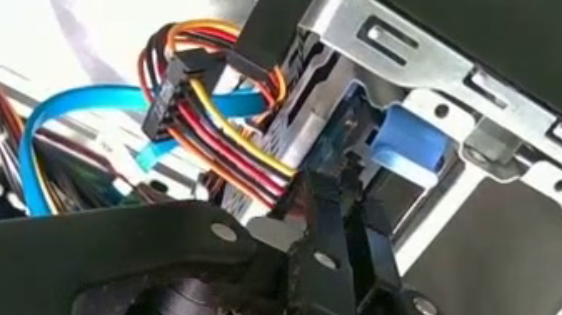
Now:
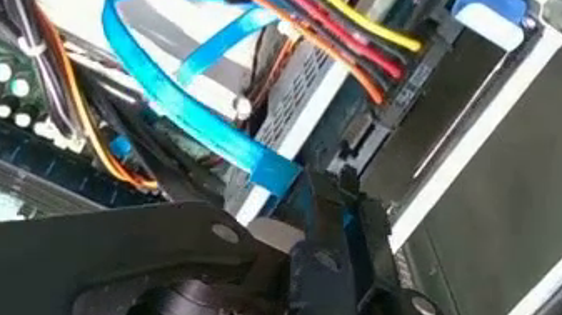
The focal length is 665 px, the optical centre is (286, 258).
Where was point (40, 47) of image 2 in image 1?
[2, 135]
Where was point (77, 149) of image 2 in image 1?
hidden
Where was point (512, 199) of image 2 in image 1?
[468, 287]
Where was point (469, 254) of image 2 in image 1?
out of view
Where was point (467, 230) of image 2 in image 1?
hidden
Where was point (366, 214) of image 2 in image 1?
on the gripper
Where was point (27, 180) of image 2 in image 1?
hidden
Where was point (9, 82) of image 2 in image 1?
out of view
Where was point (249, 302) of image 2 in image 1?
on the gripper
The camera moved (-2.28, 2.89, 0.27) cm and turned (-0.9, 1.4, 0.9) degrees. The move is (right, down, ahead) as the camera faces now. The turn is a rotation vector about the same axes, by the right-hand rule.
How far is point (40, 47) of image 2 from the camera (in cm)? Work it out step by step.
Same point in image 1: (2, 135)
Lens distortion: small
Corrected for the turn = (2, 135) rotated by (0.9, -1.4, -0.9) degrees = (-20, 127)
Disparity in y = 127 − 47 = 80 px
Pixels from centre = 127 − 258 = -131 px
Depth = (focal length × move down − pixels from centre × move ahead) ÷ disparity = (665 × 2.89 − (-131) × 0.27) ÷ 80 = (1921.85 − (-35.37)) ÷ 80 = 1957.22 ÷ 80 = 24.5 cm
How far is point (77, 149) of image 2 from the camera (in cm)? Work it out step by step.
Same point in image 1: hidden, so can't triangulate
Estimated depth ≈ 30.0 cm
